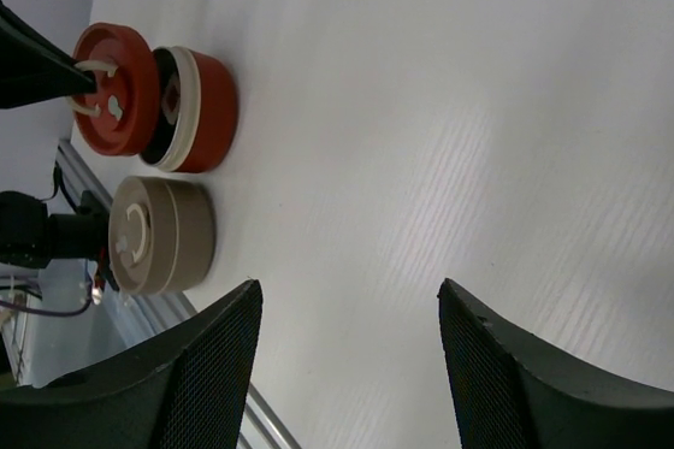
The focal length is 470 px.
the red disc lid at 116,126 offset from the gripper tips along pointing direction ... 10 inches.
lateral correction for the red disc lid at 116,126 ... 8 inches left.
